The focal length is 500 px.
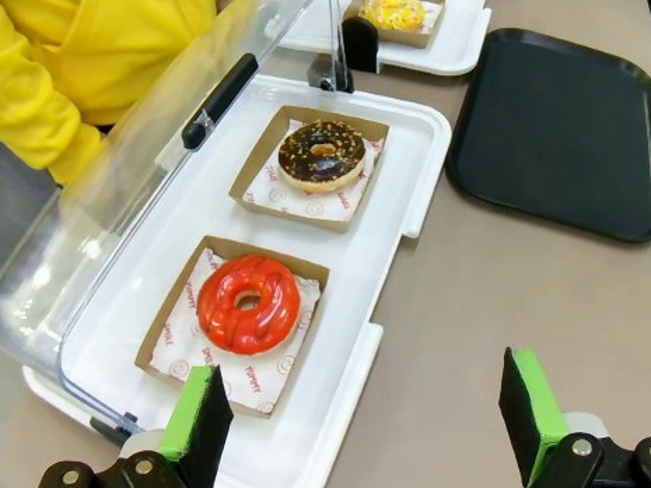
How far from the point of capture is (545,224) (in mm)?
494

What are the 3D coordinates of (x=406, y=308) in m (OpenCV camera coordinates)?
(0.074, 0.059, 0.455)

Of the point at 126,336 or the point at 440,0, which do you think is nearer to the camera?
the point at 126,336

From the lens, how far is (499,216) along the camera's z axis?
19.85 inches

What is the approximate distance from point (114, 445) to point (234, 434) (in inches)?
4.56

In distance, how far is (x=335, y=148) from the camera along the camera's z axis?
0.532m

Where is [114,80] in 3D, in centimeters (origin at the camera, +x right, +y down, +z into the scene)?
(-28.0, -21.5, 60.6)

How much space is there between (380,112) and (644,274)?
0.347 meters

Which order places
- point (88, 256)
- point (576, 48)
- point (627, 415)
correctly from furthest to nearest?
point (576, 48) > point (627, 415) > point (88, 256)

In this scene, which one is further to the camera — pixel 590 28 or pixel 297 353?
pixel 590 28

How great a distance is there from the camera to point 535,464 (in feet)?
0.325

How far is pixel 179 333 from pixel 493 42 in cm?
57.4

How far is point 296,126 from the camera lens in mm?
576

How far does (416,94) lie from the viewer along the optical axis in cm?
61.6

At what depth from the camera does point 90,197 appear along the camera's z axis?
0.333 m

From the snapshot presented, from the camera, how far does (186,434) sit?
0.353ft

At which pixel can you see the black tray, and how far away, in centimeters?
(560,129), 56.6 centimeters

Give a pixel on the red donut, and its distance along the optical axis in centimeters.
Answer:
[248, 304], 44.6 centimeters

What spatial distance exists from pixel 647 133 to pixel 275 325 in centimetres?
52.5
